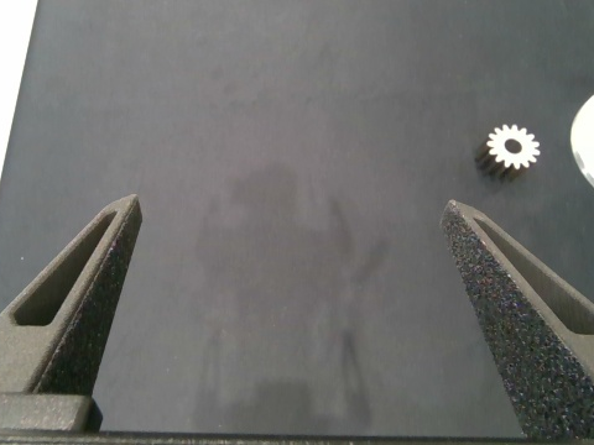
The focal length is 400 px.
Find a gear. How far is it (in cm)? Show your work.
Pixel: (507, 155)
Opposite edges: (493, 174), (525, 130)
Apparent size = √((525 − 493)² + (174 − 130)²) = 54 px
Real size ≈ 4.5 cm
Distance from the camera = focal length × real size ÷ apparent size = 400 × 4.5 ÷ 54 = 33.3 cm
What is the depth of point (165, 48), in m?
0.428
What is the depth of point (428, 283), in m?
0.330
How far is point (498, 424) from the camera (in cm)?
29.4
